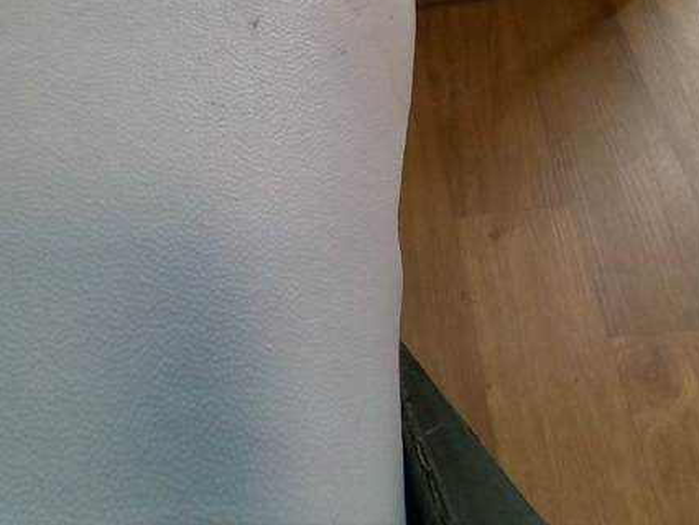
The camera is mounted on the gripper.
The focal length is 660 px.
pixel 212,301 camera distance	6.3 centimetres.
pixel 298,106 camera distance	6.8 centimetres.
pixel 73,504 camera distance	5.9 centimetres.
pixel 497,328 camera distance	54.8 centimetres.
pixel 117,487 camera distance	6.0 centimetres.
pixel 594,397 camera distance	51.6 centimetres.
